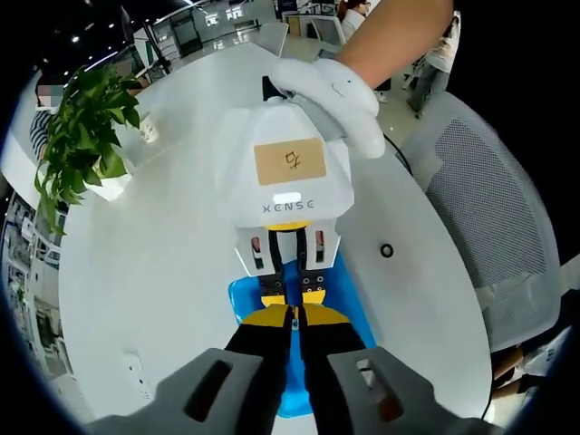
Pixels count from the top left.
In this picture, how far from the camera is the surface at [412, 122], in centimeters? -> 137.9 centimeters
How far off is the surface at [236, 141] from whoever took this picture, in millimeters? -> 70 millimeters
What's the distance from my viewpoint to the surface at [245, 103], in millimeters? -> 427 millimeters
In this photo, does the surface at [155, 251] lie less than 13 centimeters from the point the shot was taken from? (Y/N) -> N
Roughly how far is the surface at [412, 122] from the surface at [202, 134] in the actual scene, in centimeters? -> 180.3 centimeters
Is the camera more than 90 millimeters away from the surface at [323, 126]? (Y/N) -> N
